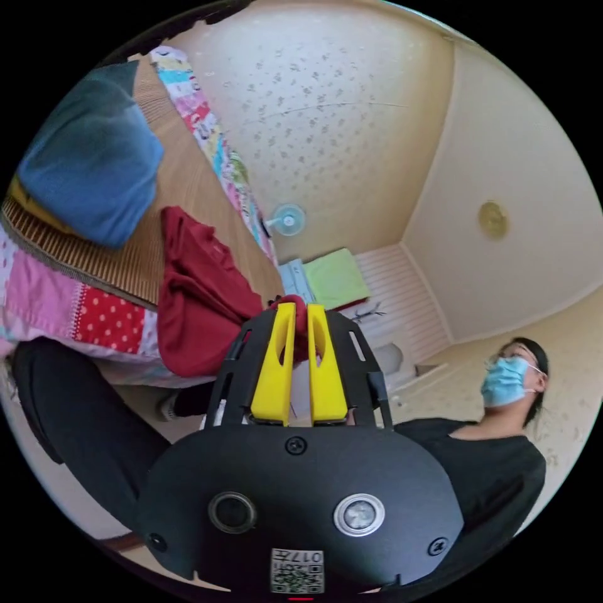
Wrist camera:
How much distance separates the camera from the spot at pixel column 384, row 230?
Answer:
3.03 metres
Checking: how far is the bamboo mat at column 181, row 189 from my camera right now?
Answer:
0.46 metres
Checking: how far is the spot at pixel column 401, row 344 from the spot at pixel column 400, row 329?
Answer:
0.28 metres
